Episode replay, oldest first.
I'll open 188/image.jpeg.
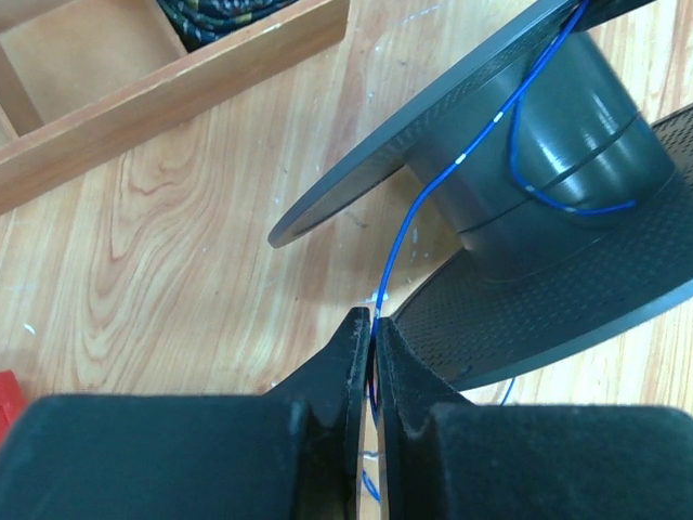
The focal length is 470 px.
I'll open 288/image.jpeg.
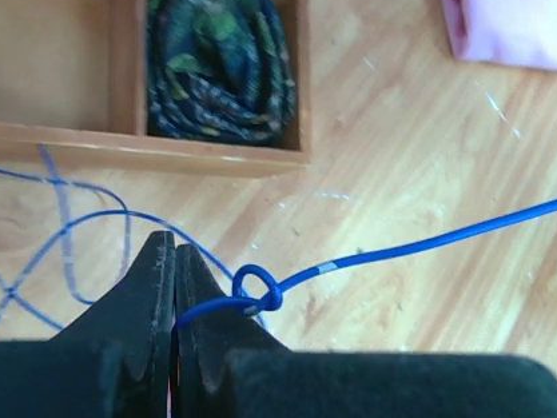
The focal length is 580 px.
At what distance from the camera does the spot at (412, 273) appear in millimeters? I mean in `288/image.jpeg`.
381 mm
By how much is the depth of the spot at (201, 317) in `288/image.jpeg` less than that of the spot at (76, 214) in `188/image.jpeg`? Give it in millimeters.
175 mm
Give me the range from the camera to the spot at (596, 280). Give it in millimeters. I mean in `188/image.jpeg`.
127 mm
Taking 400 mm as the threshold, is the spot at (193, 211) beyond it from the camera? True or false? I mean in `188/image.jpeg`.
false
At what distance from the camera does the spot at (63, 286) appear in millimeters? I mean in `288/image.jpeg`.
258 mm
